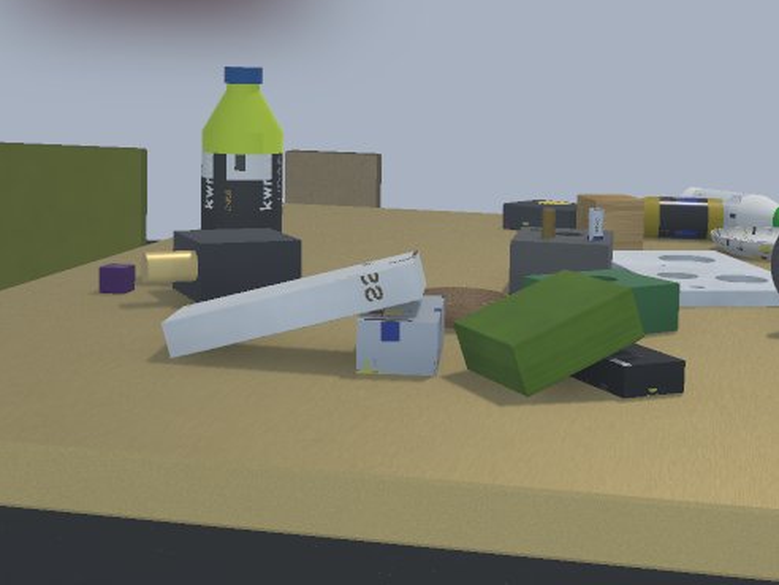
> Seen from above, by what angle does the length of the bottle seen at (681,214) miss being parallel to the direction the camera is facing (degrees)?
84
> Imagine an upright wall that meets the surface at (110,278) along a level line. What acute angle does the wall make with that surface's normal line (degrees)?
90
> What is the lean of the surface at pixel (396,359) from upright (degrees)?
0
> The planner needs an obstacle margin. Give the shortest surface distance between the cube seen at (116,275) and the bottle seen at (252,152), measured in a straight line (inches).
3
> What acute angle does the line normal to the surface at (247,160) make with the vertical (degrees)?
90
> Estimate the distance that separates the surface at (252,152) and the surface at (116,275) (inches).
6
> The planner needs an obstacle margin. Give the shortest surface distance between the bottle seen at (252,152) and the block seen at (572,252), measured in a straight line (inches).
7
